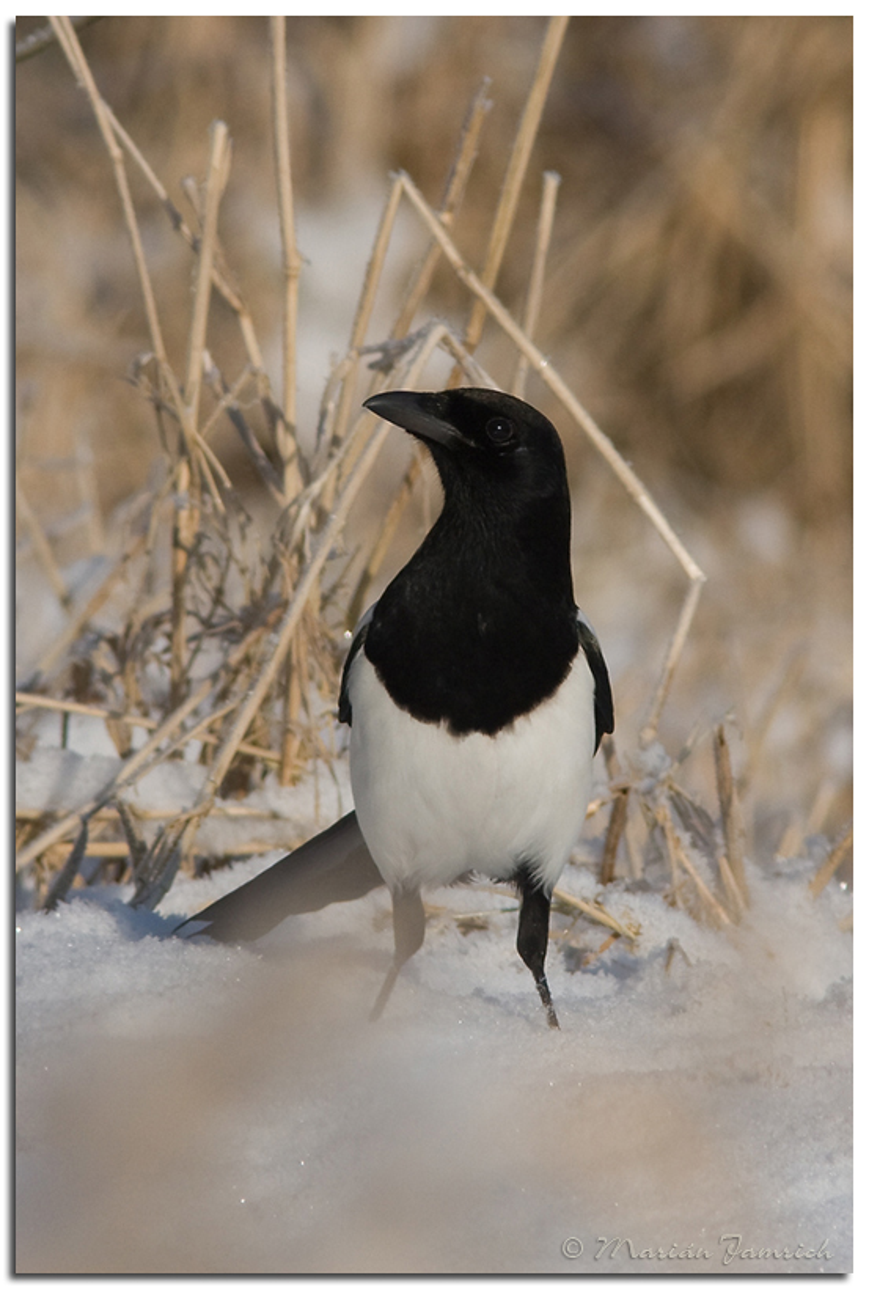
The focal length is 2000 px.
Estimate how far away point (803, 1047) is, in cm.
73.0
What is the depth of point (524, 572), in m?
0.702
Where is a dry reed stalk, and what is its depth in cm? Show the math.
Pixel: (189, 418)
Endpoints: (175, 701), (217, 121)
Apparent span = sqrt((217 - 175)^2 + (701 - 121)^2) = 582 px
Real span ≈ 24.7 cm
Distance from the camera = focal length * real span / apparent span = 2000 * 24.7 / 582 = 84.9 cm
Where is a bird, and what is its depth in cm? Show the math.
Pixel: (461, 698)
Endpoints: (376, 1014), (527, 406)
Apparent span = sqrt((527 - 376)^2 + (1014 - 406)^2) = 626 px
Real span ≈ 22.2 cm
Distance from the camera = focal length * real span / apparent span = 2000 * 22.2 / 626 = 70.9 cm
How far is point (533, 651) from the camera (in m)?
0.701
